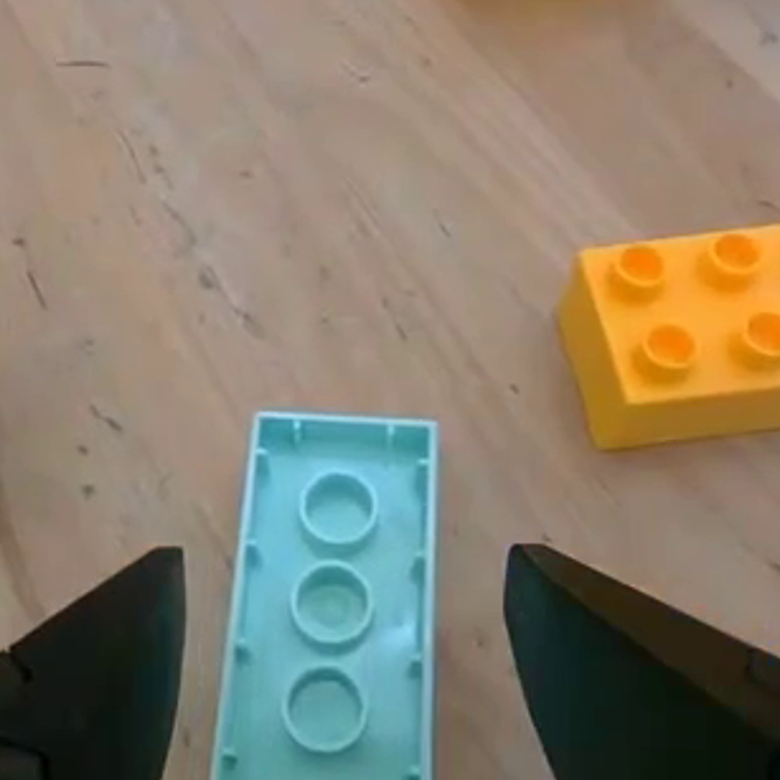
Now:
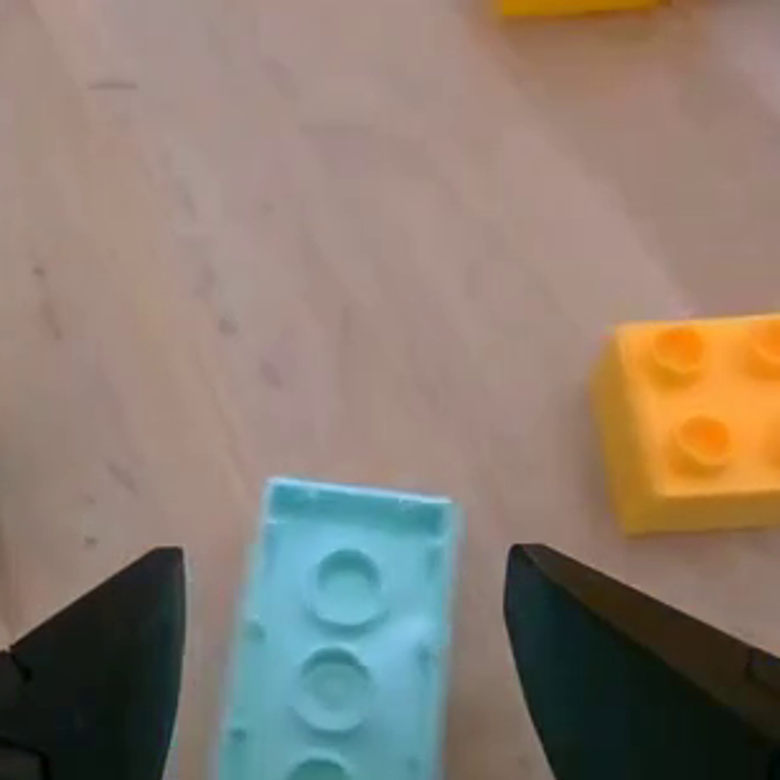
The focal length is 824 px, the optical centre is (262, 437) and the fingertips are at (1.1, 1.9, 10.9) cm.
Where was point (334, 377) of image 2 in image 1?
[313, 319]
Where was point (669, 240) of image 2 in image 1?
[625, 174]
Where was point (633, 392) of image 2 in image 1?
[599, 308]
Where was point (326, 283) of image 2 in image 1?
[300, 233]
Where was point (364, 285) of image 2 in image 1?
[337, 233]
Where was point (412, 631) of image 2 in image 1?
[404, 546]
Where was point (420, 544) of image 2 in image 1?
[407, 465]
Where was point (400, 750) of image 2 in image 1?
[399, 658]
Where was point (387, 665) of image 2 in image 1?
[382, 579]
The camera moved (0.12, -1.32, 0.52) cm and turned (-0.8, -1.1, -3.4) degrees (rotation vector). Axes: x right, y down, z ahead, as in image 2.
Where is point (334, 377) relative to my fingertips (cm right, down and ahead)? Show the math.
In image 1: (313, 319)
Lens distortion: small
Without the rotation = (313, 319) rotated by (0.8, 1.1, 3.4) degrees = (336, 311)
Parallax in y = 311 − 377 = -66 px
Pixels from centre = 311 − 437 = -126 px
Depth = (focal length × move down − pixels from centre × move ahead) ÷ parallax = (824 × (-1.32) − (-126) × 0.52) ÷ (-66) = (-1087.68 − (-65.52)) ÷ (-66) = -1022.16 ÷ (-66) = 15.5 cm
Right of the camera = (x − centre x) × depth ÷ focal length = (334 − 262) × 15.5 ÷ 824 = 1.4 cm
Down from the camera = (y − centre y) × depth ÷ focal length = (377 − 437) × 15.5 ÷ 824 = -1.1 cm
From the fingertips = (right, down, depth) − fingertips = (1.4, -1.1, 15.5) − (1.1, 1.9, 10.9) = (0.3, -3.0, 4.6) cm
If I closed now, would that point be between the fingertips? no
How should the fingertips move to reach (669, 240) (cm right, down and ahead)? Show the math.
In image 1: (625, 174)
Lens distortion: small
Without the rotation = (625, 174) rotated by (0.8, 1.1, 3.4) degrees = (661, 182)
Parallax in y = 182 − 240 = -58 px
Pixels from centre = 182 − 437 = -255 px
Depth = (focal length × move down − pixels from centre × move ahead) ÷ parallax = (824 × (-1.32) − (-255) × 0.52) ÷ (-58) = (-1087.68 − (-132.6)) ÷ (-58) = -955.08 ÷ (-58) = 16.5 cm
Right of the camera = (x − centre x) × depth ÷ focal length = (669 − 262) × 16.5 ÷ 824 = 8.1 cm
Down from the camera = (y − centre y) × depth ÷ focal length = (240 − 437) × 16.5 ÷ 824 = -3.9 cm
From the fingertips = (right, down, depth) − fingertips = (8.1, -3.9, 16.5) − (1.1, 1.9, 10.9) = (7.0, -5.8, 5.6) cm
If I closed now, would that point be between the fingertips? no
